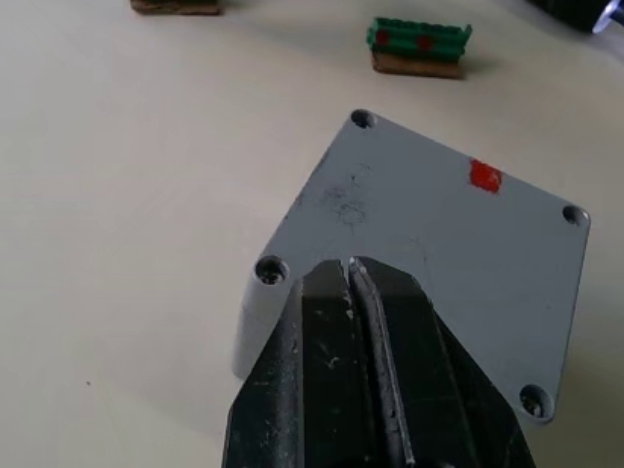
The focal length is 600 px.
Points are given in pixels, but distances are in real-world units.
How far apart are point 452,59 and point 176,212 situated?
159 millimetres

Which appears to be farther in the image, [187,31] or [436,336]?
[187,31]

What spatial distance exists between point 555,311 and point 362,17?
0.666 feet

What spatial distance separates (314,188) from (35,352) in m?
0.099

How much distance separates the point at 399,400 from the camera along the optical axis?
62 millimetres

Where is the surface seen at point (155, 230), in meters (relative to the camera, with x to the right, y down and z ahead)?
(-0.056, -0.001, 0.212)

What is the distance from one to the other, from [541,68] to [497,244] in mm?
183

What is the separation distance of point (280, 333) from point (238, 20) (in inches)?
9.60

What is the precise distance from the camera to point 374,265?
8.7 cm

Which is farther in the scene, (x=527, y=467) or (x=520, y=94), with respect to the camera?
(x=520, y=94)

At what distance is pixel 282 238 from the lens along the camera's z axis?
0.152 m

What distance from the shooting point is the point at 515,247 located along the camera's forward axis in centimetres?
16.5

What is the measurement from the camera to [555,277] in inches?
6.38

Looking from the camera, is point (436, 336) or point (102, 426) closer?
point (436, 336)

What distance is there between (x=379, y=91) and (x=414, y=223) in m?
0.131

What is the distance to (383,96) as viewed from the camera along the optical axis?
277mm

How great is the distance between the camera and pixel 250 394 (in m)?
0.066

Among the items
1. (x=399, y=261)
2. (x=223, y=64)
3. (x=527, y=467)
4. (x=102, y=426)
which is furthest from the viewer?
(x=223, y=64)

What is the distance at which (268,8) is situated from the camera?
0.972 feet

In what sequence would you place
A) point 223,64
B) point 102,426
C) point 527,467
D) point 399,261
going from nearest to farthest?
point 527,467, point 399,261, point 102,426, point 223,64

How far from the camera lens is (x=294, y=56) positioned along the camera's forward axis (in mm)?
280

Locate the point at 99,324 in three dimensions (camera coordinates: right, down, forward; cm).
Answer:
(-6.8, 2.9, 18.8)

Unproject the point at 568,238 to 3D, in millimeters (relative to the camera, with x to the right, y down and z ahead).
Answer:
(72, 1, 171)
